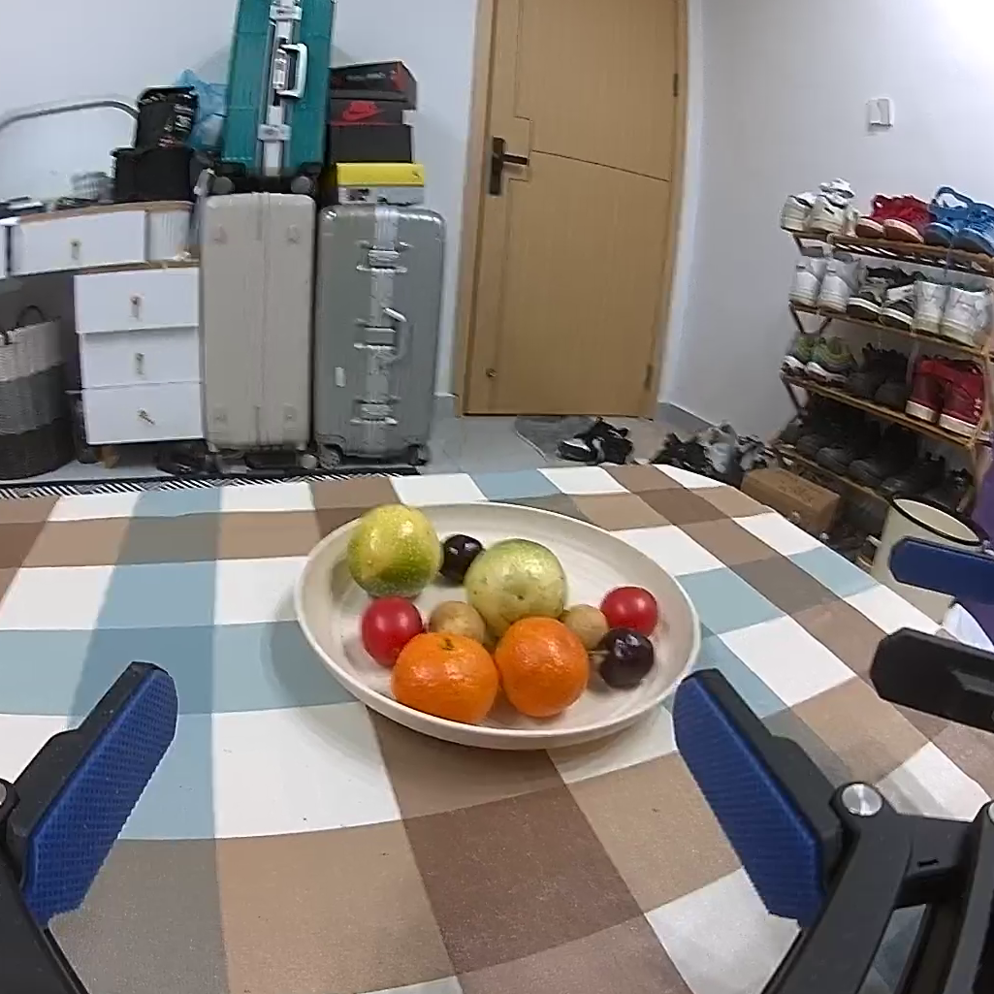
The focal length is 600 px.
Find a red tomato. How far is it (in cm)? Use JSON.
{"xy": [392, 630], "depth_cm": 29.3}
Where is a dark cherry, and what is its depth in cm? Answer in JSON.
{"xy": [626, 657], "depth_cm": 28.6}
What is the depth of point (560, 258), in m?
2.326
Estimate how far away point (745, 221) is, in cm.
204.0
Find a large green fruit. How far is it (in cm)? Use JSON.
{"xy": [515, 584], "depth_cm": 29.9}
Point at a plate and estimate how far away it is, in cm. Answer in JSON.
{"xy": [673, 640], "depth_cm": 31.1}
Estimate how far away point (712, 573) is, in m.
0.418
